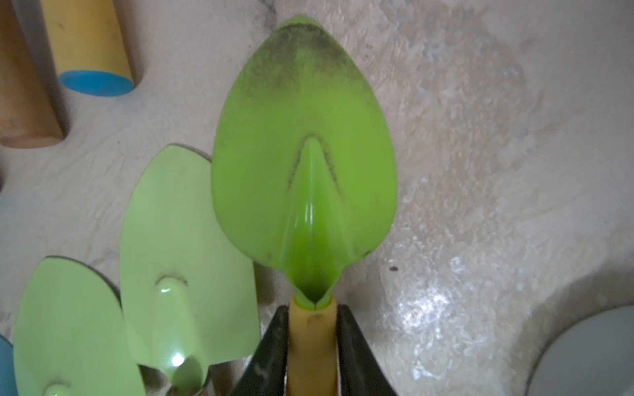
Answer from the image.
### From the wrist camera view, how far is the yellow handle located at (311, 372) from the fingertips in inches?
Roughly 0.8 inches

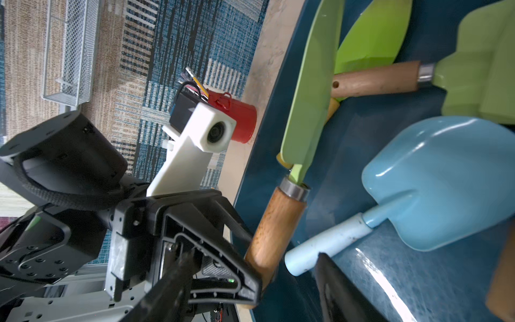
### From the wrist camera view, how far is the shovel located at (438, 179) from the fingertips in inches?
Roughly 5.8 inches

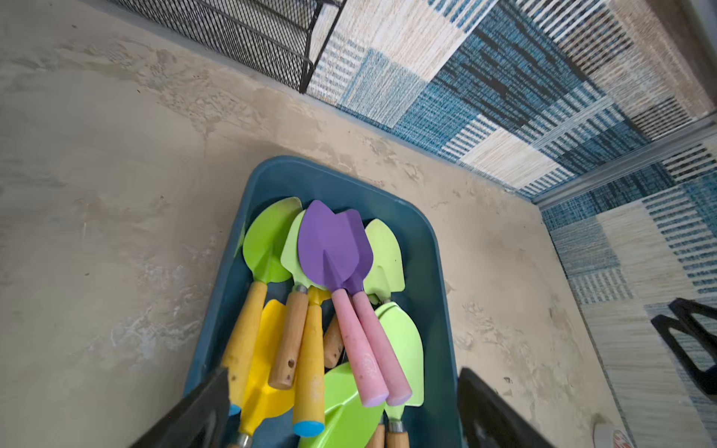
### From the wrist camera view, how far is the purple-bladed shovel located at (327, 245) from the fingertips in inches?
Roughly 8.4 inches

